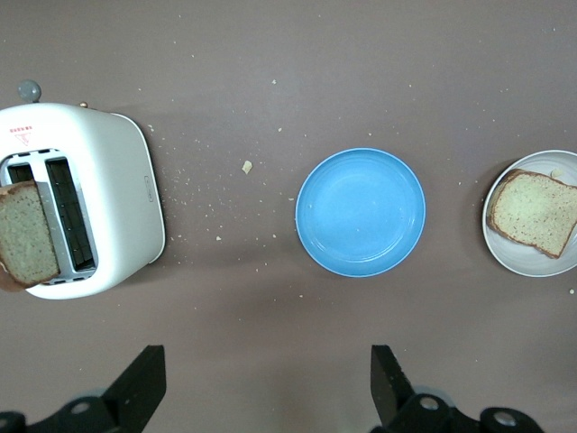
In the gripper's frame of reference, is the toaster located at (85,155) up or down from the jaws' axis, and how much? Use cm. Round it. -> up by 11 centimeters
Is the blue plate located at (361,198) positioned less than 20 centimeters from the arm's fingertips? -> no
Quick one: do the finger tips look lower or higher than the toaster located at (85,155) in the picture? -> lower
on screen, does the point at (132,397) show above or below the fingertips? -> below
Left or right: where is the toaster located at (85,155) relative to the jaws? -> left
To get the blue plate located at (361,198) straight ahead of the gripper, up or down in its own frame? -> up
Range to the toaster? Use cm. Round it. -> 38 centimeters
